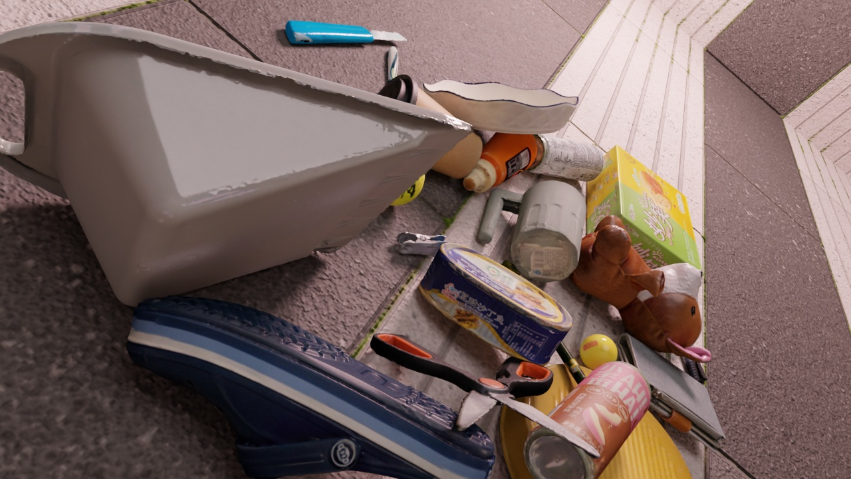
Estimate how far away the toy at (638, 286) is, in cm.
75.6
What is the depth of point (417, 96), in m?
0.672
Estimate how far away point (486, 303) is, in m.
0.568
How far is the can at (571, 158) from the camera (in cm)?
91.7
